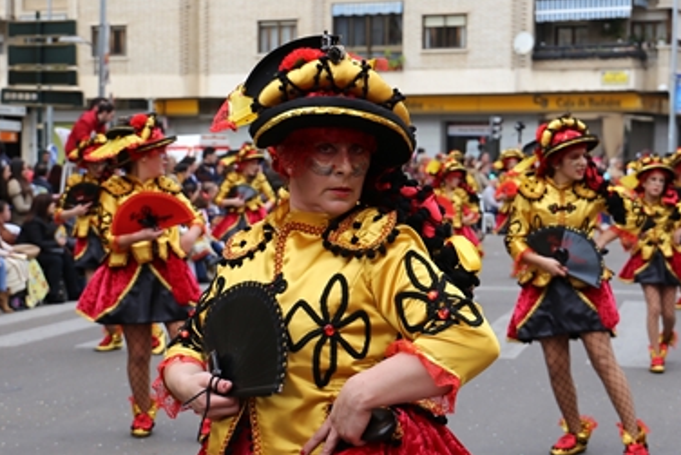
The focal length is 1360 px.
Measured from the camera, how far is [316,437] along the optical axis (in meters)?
2.92

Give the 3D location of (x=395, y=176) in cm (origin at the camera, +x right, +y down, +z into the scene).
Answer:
(13, -12, 321)

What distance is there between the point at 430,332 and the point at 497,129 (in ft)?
135

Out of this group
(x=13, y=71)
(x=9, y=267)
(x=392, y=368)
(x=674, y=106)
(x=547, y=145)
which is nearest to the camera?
(x=392, y=368)

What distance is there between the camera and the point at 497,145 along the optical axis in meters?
45.4

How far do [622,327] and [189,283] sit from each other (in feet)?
22.7

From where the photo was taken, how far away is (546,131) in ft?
25.3

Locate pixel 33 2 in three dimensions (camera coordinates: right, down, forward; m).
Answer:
(-11.65, -8.51, 51.92)

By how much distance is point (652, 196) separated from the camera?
11.6 meters

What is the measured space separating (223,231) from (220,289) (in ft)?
47.9

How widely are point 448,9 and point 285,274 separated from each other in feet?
146

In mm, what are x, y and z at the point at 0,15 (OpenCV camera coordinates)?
(-12977, -8088, 52269)

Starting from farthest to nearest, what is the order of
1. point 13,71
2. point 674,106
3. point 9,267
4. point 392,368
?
point 674,106, point 13,71, point 9,267, point 392,368

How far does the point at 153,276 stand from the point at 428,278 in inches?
222

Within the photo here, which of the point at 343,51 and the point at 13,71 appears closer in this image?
the point at 343,51

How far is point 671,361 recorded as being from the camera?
38.7 ft

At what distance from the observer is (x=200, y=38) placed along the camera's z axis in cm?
4983

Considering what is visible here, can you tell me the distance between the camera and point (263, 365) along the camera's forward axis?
2.98m

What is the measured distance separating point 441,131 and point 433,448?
45.5 meters

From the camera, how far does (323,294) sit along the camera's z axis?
301cm

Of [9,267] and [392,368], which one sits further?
[9,267]

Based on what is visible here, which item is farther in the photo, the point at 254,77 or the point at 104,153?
the point at 104,153

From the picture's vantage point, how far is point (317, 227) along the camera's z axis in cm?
313
